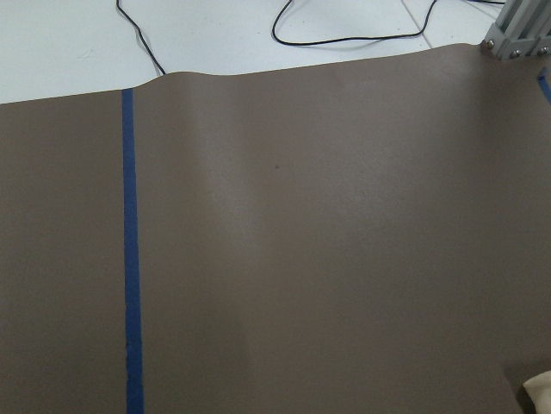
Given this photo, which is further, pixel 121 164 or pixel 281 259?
pixel 121 164

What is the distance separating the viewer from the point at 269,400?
0.244 metres

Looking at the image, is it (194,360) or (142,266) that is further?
(142,266)

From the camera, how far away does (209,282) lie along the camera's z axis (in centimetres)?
28.2

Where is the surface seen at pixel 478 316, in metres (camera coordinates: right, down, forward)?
(0.138, 0.073, 0.274)

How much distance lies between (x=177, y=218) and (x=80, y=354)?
112mm

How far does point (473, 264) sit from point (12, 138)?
39.0cm

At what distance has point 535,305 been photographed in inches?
10.96

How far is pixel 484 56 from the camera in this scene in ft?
1.351

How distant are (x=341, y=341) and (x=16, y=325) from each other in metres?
0.215

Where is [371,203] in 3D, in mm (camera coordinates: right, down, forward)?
(76, -4, 319)

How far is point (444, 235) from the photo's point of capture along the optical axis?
306 mm

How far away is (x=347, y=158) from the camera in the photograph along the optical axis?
1.121 ft

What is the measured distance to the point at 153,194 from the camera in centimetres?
31.9

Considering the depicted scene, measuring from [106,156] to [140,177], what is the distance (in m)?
0.039

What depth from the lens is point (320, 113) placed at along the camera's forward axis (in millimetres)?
368

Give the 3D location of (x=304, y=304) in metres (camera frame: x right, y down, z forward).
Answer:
(0.020, 0.066, 0.275)

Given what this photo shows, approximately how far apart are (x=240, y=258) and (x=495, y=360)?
0.599 ft

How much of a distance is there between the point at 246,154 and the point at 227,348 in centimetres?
15.9

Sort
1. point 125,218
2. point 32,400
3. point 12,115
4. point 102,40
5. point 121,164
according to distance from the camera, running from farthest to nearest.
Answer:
point 102,40 → point 12,115 → point 121,164 → point 125,218 → point 32,400

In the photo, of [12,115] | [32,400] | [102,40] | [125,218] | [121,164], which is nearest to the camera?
[32,400]

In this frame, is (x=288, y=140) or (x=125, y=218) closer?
(x=125, y=218)

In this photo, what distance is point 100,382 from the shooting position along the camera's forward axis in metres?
0.247
